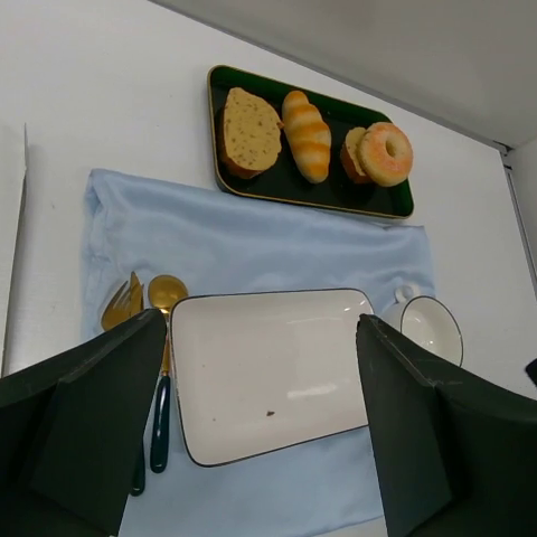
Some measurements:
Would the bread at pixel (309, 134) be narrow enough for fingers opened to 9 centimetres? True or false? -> true
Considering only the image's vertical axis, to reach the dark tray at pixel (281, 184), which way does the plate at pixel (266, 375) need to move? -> up
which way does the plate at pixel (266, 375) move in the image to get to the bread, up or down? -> up
